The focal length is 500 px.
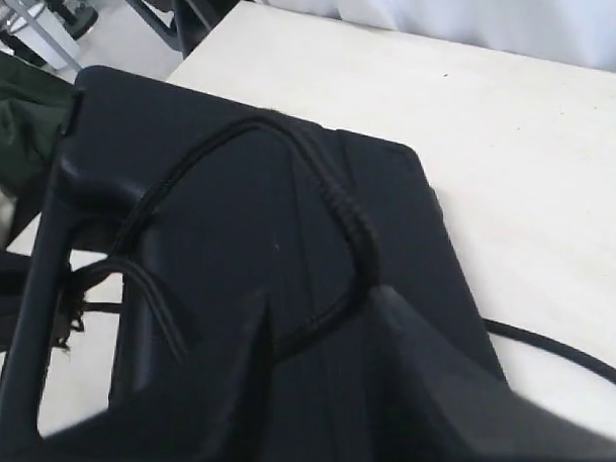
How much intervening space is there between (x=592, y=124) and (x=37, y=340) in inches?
13.54

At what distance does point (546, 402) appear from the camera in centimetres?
26.6

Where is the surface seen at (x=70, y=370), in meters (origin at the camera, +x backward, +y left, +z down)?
(-0.431, 0.202, 0.118)

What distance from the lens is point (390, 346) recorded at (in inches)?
3.58

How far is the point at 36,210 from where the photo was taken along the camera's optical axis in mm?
783

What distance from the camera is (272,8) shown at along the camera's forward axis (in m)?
0.597

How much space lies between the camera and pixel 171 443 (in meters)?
0.056

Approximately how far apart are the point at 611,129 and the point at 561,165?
0.040 metres

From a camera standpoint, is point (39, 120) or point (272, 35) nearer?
point (272, 35)

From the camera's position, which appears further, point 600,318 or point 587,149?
point 587,149

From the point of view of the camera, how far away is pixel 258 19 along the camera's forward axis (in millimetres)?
600

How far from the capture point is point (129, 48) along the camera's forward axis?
86.07 inches

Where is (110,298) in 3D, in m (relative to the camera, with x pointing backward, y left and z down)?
(-0.460, 0.180, 0.062)

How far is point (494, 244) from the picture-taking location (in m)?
0.321

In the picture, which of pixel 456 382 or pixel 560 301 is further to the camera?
pixel 560 301

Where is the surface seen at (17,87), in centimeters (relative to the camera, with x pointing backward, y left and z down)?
(-86.1, 50.6, -25.1)

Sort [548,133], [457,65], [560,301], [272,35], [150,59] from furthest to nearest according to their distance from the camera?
[150,59]
[272,35]
[457,65]
[548,133]
[560,301]

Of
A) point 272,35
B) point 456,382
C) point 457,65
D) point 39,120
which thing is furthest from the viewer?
point 39,120

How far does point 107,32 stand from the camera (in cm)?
239.9

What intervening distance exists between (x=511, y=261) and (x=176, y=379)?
0.903 feet

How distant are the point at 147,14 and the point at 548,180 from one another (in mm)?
1275

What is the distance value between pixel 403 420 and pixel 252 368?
0.087ft

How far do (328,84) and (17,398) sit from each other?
0.382m
